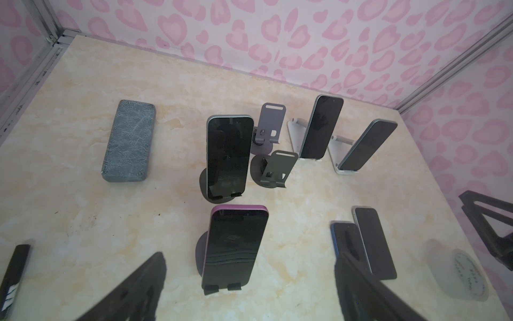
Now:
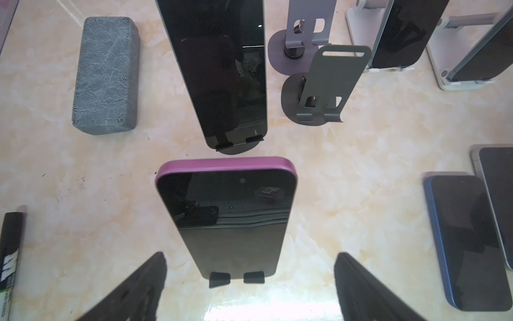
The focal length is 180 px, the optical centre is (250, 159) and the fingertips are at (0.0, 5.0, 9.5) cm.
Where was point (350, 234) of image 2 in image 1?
[291, 260]
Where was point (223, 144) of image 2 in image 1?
[217, 196]
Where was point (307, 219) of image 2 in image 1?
[266, 250]
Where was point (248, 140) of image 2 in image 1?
[232, 195]
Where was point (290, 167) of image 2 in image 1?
[267, 210]
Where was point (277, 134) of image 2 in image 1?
[247, 191]
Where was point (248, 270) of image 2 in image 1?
[230, 282]
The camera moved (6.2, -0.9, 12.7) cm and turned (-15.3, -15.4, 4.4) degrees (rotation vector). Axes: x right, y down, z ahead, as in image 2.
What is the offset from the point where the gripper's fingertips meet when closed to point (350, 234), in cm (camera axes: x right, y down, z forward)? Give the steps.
Match in image 1: (291, 260)
Lens distortion: small, but non-square pixels can throw off triangulation
Depth by eye: about 22.8 cm
Right of the camera: about 12.7 cm
Down from the camera: about 8.9 cm
Offset = (right, down, depth) - fingertips = (12.7, 8.9, 22.8) - (0.0, 5.0, 9.5) = (12.7, 3.9, 13.3) cm
Between the fingers? no
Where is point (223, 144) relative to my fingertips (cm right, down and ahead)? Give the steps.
Match in image 1: (217, 196)
Lens distortion: small
Corrected for the turn = (217, 196) rotated by (15.3, 15.4, -4.4) degrees = (267, 148)
Disparity in x = 267 - 223 = 44 px
Pixels from centre = 267 - 250 = 17 px
Depth = (focal length * move right - pixels from centre * move ahead) / disparity = (180 * 6.2 - 17 * 12.7) / 44 = (1116 - 215.9) / 44 = 900.1 / 44 = 20.5 cm
Right of the camera = (x - centre x) * depth / focal length = (223 - 250) * 20.5 / 180 = -3.1 cm
Down from the camera = (y - centre y) * depth / focal length = (144 - 159) * 20.5 / 180 = -1.7 cm
Offset = (right, down, depth) - fingertips = (-3.1, -1.7, 20.5) - (0.0, 5.0, 9.5) = (-3.1, -6.7, 11.0) cm
Between the fingers? no
